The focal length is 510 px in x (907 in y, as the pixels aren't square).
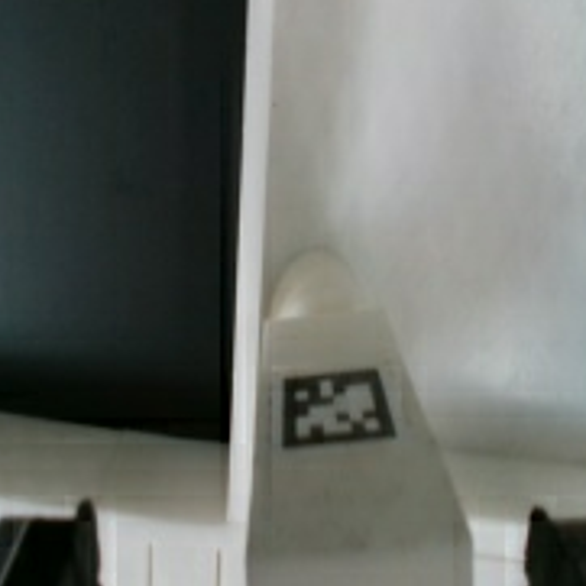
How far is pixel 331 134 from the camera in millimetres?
156

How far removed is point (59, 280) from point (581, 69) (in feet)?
0.543

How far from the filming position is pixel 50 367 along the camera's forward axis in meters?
0.168

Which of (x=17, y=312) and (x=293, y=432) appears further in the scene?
(x=17, y=312)

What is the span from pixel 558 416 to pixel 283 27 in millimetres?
116

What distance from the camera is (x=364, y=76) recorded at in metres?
0.153

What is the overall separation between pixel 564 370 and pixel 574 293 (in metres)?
0.015

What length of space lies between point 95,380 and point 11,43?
0.064 m

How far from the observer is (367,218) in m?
0.161

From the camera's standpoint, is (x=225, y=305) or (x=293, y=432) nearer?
(x=293, y=432)

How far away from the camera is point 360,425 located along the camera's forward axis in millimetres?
97

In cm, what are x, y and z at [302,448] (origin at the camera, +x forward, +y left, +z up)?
(9.4, -0.2, -1.6)

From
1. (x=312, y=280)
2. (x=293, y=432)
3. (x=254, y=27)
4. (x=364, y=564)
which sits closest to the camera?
(x=364, y=564)

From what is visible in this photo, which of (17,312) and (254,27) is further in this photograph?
(17,312)

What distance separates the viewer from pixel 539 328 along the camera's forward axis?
169 millimetres

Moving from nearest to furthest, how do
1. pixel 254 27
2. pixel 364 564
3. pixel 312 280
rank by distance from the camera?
pixel 364 564 → pixel 254 27 → pixel 312 280

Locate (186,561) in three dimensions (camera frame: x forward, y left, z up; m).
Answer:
(0.149, 0.031, -0.044)

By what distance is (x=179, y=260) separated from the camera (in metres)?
0.164

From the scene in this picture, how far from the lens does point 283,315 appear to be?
5.92 inches

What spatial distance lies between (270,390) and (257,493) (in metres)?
0.025

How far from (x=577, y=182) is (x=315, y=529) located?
125 mm

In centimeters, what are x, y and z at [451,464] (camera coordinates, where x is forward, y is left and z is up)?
(16.8, -5.1, -3.1)

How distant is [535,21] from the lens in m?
0.153
